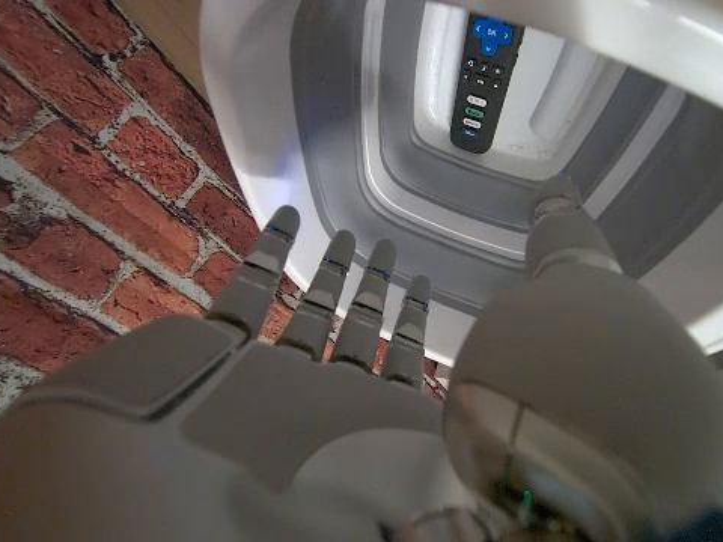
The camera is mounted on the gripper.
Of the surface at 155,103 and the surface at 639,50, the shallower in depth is the surface at 639,50.
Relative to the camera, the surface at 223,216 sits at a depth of 48.5 centimeters.
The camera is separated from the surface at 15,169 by 36.6 centimeters.
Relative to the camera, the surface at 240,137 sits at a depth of 16.8 centimeters.
